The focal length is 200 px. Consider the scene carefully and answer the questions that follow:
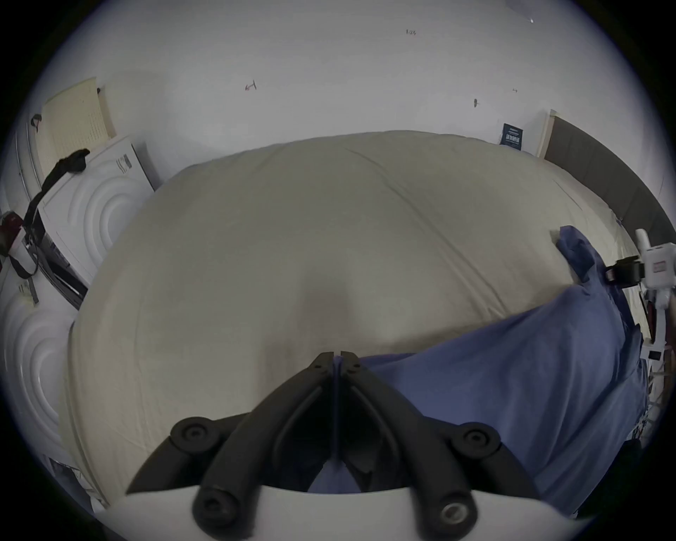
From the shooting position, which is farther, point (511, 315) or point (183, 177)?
point (183, 177)

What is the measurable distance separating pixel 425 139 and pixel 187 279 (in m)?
0.776

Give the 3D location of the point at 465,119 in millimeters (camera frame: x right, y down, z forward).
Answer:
(593, -710, 624)

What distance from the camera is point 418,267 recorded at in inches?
8.51

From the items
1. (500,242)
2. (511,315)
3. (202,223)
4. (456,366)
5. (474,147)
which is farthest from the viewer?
(474,147)

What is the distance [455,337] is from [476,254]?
12.3cm

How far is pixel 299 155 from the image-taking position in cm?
48.9

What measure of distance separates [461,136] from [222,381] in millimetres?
1080

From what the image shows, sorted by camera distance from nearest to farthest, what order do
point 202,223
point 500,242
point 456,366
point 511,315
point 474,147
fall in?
point 456,366, point 511,315, point 500,242, point 202,223, point 474,147

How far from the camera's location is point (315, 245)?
0.821ft

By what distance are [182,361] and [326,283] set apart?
0.190m

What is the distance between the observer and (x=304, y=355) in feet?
0.550

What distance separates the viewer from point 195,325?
0.623 ft

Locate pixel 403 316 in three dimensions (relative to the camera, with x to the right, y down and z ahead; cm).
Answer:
(6.3, 4.3, 18.3)

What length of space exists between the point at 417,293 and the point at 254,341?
6.74 inches

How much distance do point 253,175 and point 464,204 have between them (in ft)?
1.539

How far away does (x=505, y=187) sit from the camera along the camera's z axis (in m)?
0.336

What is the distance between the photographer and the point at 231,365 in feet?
0.533

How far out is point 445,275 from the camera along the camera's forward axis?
207mm

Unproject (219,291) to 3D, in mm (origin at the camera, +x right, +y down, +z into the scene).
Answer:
(-147, 25, 218)

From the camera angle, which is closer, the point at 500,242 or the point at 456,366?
the point at 456,366

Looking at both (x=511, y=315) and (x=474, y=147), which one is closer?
(x=511, y=315)

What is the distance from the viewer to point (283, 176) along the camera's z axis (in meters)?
0.401
